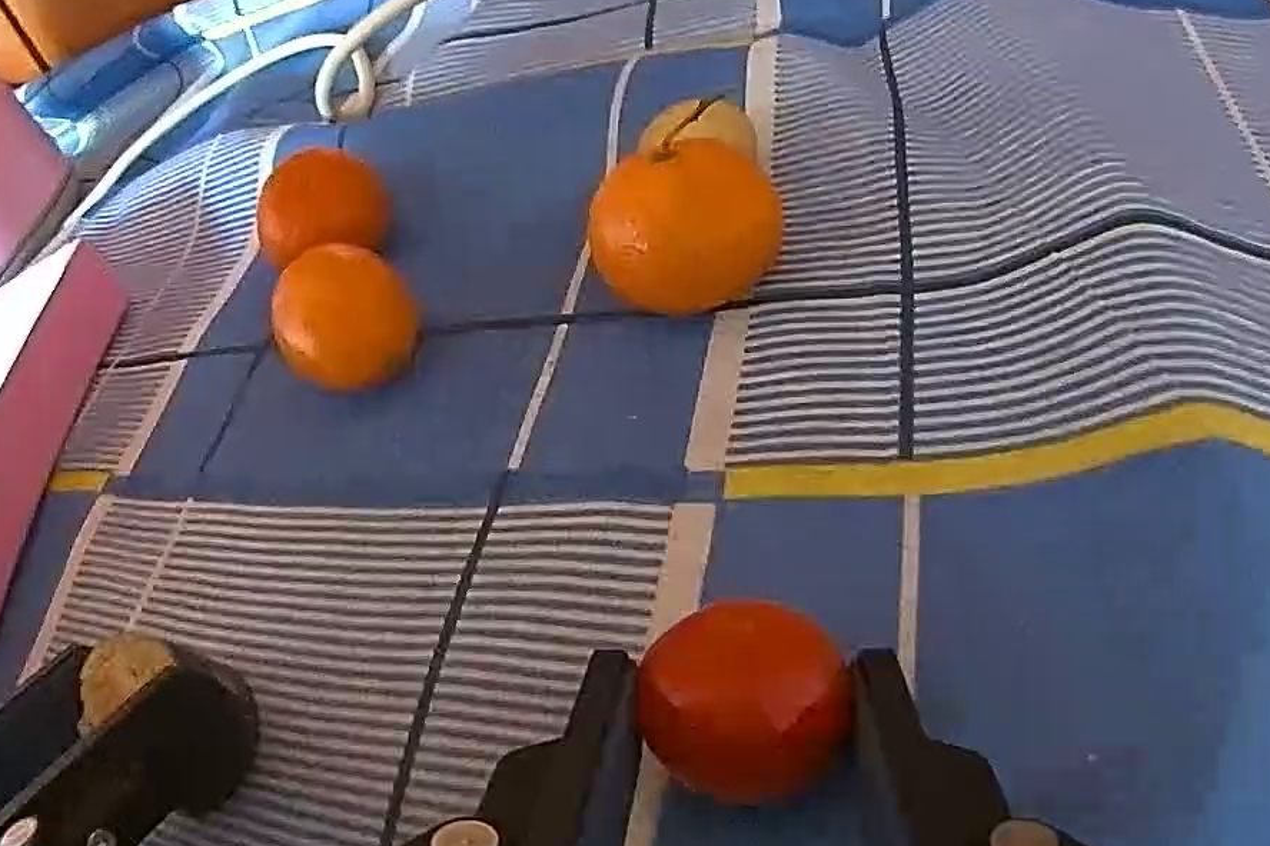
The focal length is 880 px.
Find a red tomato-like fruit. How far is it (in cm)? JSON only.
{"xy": [747, 719], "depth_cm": 10.6}
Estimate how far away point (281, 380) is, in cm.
21.1
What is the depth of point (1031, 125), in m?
0.19
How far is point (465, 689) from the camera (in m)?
0.14
